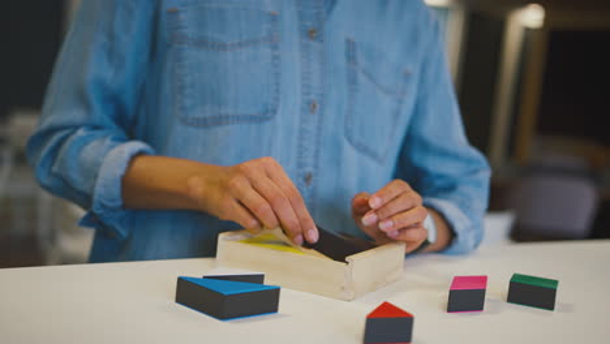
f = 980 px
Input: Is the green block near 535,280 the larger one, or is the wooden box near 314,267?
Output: The wooden box.
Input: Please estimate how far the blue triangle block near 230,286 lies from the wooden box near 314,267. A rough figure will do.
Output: Approximately 110 mm.
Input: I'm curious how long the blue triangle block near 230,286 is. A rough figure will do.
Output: Approximately 86 mm.
